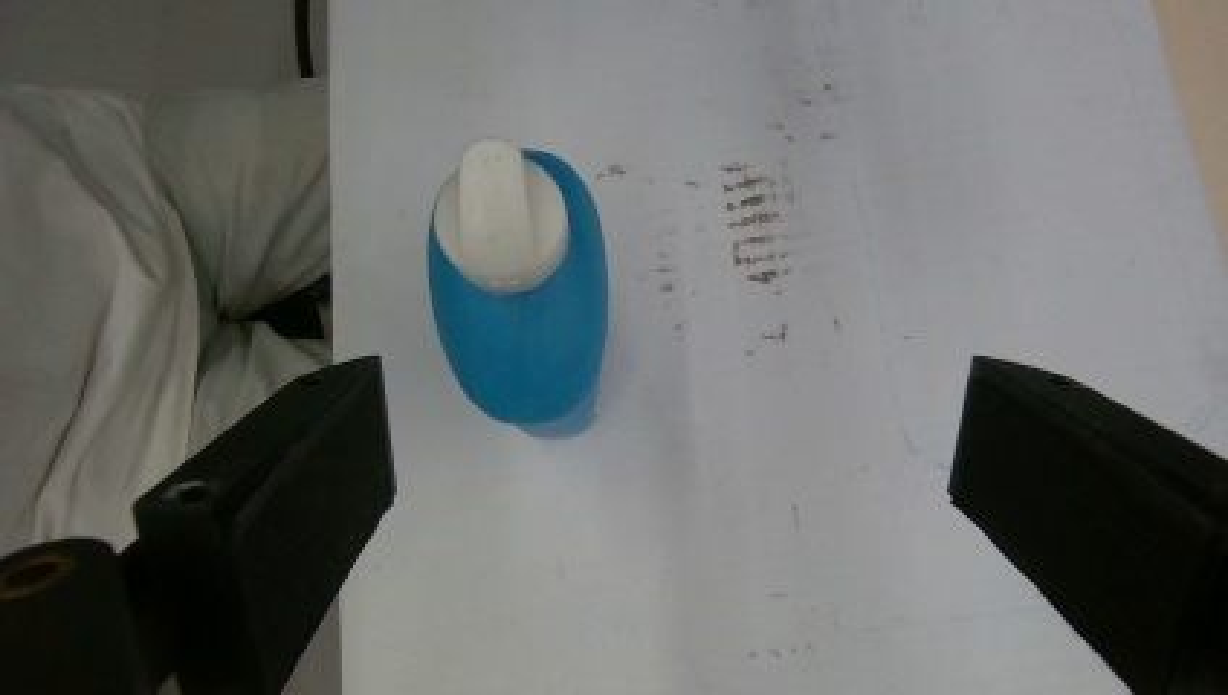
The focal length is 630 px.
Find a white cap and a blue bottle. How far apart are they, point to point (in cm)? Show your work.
White cap: at (499, 209), depth: about 14.9 cm
Blue bottle: at (514, 244), depth: about 15.2 cm
Difference in the image plane: about 0.8 cm
Depth difference = 15.2 - 14.9 = 0.3 cm
Straight-line distance = sqrt(difference in the image plane^2 + depth difference^2) = sqrt(0.8^2 + 0.3^2) = 0.9 cm
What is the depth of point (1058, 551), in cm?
7.7
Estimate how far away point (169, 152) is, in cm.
47.5
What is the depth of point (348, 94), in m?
0.37
